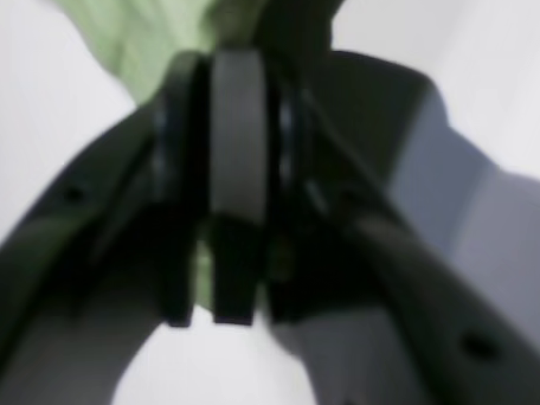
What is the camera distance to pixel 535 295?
0.115 meters

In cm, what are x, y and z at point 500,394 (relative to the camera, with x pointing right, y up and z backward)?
(2.0, -1.7, -6.0)

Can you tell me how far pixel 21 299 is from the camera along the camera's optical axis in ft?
0.219

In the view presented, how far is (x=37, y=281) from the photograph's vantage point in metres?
0.069

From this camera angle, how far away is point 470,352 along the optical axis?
0.216 feet

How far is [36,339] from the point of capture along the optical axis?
0.067 metres

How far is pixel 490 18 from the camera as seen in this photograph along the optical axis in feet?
0.340

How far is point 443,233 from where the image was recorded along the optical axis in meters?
0.124

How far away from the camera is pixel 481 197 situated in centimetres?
11.6

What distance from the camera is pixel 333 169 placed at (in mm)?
92
